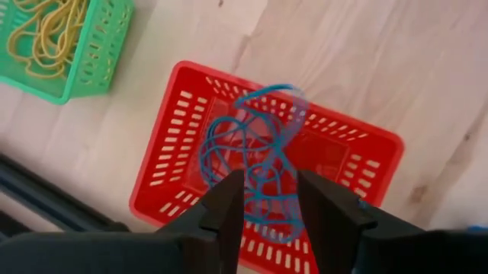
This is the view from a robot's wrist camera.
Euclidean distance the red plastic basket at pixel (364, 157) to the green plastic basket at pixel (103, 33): 8.6 inches.
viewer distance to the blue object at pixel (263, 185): 8.4 inches.
